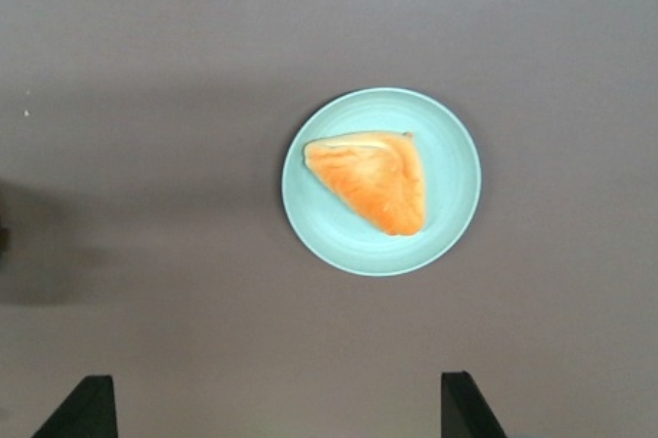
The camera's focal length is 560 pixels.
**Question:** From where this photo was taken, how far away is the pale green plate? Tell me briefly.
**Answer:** Around 23.0in.

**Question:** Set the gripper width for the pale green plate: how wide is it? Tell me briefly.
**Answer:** Close to 8.0in.

